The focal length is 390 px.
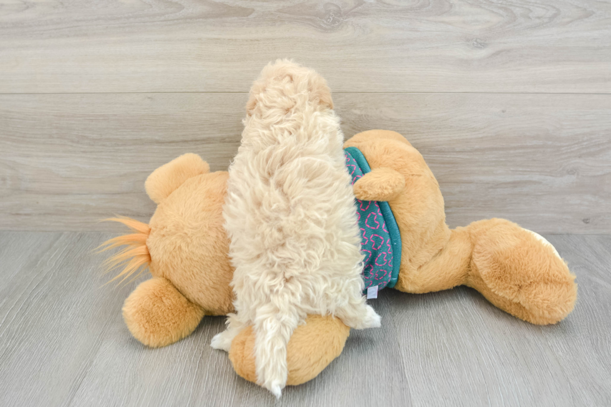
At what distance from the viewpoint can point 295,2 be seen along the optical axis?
74 centimetres

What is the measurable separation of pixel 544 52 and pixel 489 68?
0.11 meters

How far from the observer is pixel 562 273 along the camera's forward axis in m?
0.64

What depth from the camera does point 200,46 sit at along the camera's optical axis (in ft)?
2.53

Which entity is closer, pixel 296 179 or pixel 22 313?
pixel 296 179

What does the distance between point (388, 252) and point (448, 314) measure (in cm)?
19

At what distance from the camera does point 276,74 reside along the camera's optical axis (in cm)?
60

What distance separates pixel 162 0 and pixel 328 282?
0.62 meters

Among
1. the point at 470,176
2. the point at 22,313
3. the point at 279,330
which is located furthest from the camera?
the point at 470,176

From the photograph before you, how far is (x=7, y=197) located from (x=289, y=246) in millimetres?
808

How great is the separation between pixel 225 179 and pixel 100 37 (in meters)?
0.42

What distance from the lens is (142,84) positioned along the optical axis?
2.63ft

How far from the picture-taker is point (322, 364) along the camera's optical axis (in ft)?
1.80

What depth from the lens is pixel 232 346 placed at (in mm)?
557

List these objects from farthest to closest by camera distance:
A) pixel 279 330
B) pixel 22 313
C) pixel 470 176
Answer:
1. pixel 470 176
2. pixel 22 313
3. pixel 279 330

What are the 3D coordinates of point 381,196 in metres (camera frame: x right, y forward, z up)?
(0.11, 0.58, 0.01)

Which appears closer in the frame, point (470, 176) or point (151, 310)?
point (151, 310)

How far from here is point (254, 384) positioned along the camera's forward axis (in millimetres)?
580

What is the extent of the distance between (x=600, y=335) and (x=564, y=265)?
0.13 metres

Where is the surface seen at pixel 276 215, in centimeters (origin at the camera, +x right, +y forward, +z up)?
(-4, 53, -2)

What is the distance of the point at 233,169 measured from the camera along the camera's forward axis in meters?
0.60

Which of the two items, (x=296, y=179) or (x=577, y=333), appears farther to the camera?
(x=577, y=333)

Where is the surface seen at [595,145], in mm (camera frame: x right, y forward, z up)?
(623, 837, 124)
